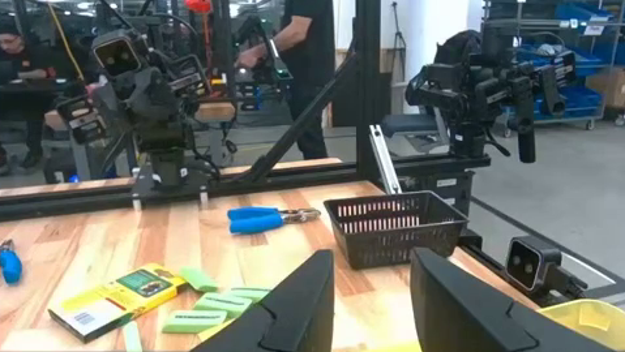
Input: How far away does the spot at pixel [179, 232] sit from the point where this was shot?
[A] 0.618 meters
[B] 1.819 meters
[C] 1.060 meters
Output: A
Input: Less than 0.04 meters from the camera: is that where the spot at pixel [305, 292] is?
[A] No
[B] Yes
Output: A
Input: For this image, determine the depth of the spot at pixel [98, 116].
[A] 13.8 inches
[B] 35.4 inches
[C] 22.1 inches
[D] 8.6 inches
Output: C
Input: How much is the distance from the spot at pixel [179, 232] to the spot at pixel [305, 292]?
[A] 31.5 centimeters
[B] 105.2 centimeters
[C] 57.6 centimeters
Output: C
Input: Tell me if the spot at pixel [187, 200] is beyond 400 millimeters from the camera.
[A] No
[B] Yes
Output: B
